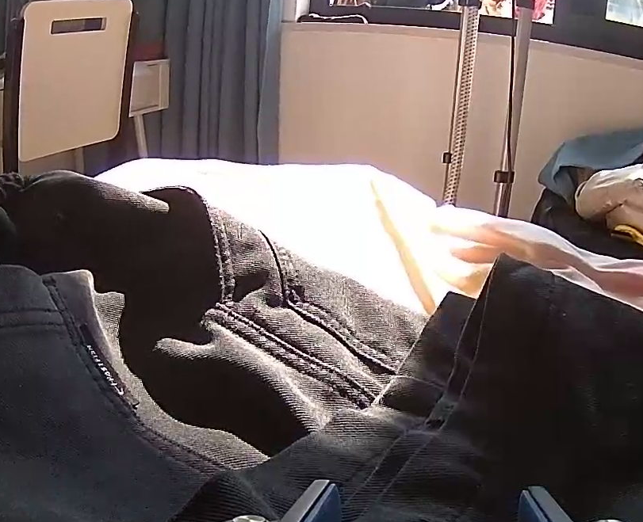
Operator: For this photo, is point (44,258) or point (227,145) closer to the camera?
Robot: point (44,258)
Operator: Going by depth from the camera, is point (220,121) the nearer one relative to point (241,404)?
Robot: No.
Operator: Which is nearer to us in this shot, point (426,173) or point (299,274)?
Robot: point (299,274)
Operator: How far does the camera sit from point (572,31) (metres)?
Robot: 1.51
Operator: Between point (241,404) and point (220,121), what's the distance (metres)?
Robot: 1.62
